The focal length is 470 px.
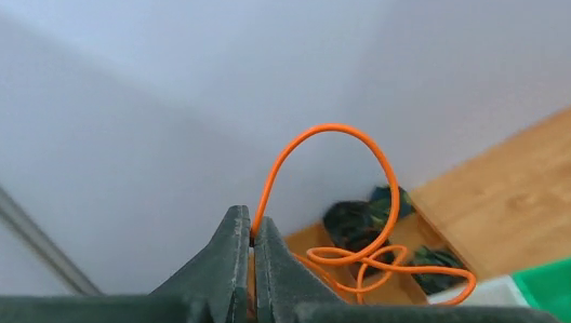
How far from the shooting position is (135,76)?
67.7 cm

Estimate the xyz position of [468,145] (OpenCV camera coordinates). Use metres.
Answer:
(0.370, -0.033, 0.973)

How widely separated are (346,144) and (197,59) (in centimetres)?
32.3

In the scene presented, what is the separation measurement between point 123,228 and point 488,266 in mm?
621

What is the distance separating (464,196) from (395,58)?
0.310 meters

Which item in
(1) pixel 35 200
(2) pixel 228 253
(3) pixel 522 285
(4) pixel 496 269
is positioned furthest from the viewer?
(4) pixel 496 269

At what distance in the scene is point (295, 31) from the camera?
0.728 metres

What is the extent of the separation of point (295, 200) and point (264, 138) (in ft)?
0.512

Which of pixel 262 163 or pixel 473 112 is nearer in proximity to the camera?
pixel 262 163

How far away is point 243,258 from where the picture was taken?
10.1 centimetres

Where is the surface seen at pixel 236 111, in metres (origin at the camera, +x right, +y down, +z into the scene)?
(-0.082, -0.081, 0.760)

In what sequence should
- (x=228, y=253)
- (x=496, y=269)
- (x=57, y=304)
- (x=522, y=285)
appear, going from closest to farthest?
(x=57, y=304) < (x=228, y=253) < (x=522, y=285) < (x=496, y=269)

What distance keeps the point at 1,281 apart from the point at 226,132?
39.9cm

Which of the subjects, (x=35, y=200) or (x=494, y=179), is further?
(x=494, y=179)

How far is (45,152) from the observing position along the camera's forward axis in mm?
687

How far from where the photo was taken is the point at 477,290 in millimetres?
693

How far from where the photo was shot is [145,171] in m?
0.760

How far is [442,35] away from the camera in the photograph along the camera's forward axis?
0.821 meters

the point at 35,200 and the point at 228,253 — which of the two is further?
the point at 35,200

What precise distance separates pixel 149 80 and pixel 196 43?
8.9cm

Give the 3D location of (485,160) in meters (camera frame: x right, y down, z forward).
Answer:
(0.403, -0.002, 0.974)

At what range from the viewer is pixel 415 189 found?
3.201 ft

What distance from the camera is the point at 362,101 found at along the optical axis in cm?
83.3
